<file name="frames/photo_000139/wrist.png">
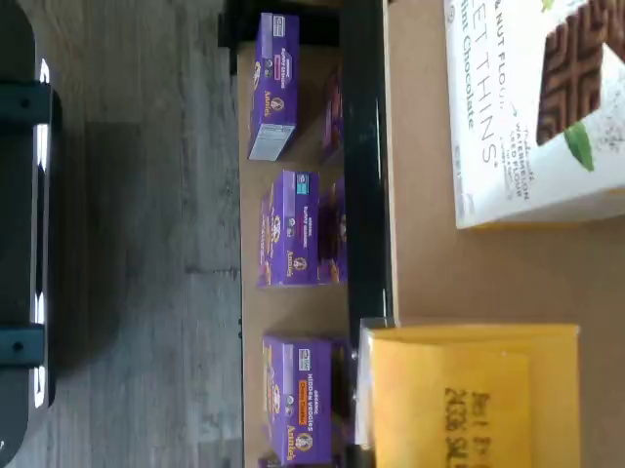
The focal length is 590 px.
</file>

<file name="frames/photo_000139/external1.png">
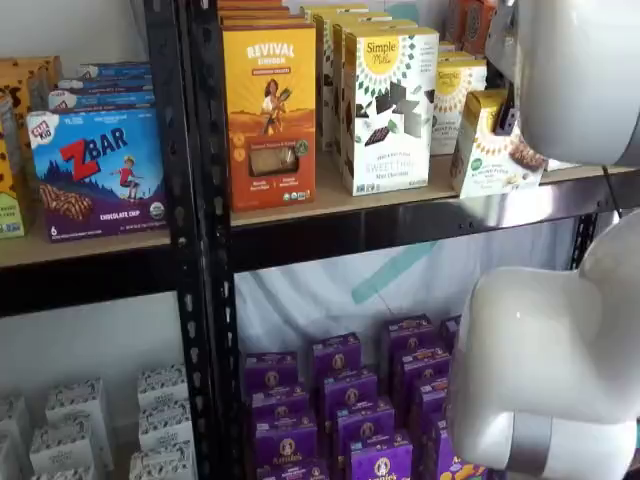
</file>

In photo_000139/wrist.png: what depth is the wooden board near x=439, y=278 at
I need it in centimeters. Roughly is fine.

Approx. 26 centimeters.

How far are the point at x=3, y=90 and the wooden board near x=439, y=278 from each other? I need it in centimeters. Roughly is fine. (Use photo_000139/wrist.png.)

Approx. 50 centimeters.

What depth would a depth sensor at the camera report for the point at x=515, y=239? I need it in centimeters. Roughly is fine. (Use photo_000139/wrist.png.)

Approx. 27 centimeters.

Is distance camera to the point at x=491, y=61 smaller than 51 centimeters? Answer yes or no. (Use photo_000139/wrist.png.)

Yes.

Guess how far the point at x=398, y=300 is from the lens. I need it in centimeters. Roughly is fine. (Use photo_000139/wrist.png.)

Approx. 25 centimeters.

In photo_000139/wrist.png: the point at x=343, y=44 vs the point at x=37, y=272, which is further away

The point at x=37, y=272.

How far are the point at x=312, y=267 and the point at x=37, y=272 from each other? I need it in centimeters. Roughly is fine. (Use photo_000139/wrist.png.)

Approx. 30 centimeters.

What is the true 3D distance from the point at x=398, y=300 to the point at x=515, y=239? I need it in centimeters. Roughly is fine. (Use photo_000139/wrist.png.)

Approx. 6 centimeters.

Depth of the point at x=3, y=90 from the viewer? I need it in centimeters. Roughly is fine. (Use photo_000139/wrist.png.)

Approx. 57 centimeters.

